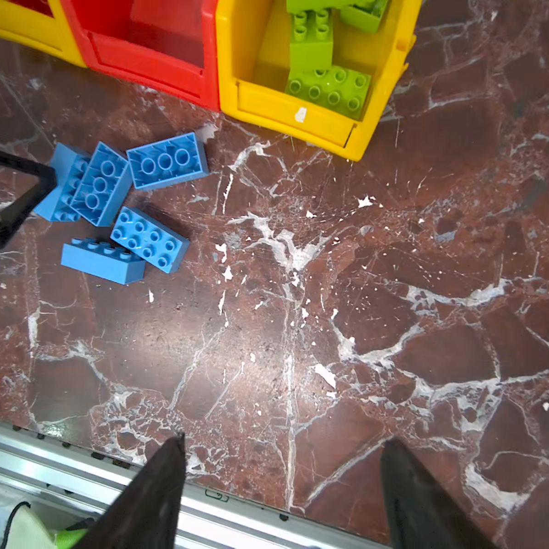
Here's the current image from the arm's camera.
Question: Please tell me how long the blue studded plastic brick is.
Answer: 65 millimeters.

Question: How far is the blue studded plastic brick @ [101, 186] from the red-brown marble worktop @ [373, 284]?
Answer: 266 millimeters.

